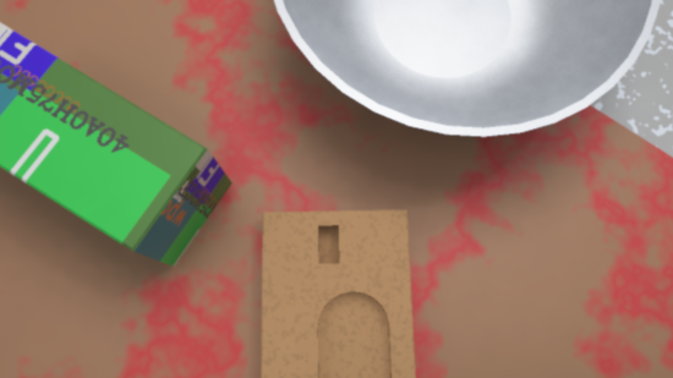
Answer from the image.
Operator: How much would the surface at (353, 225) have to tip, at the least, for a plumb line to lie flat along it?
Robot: 90°
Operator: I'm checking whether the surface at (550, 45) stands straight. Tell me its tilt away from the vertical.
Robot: 49°
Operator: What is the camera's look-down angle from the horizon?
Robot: 74°
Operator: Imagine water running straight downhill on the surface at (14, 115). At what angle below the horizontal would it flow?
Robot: 0°
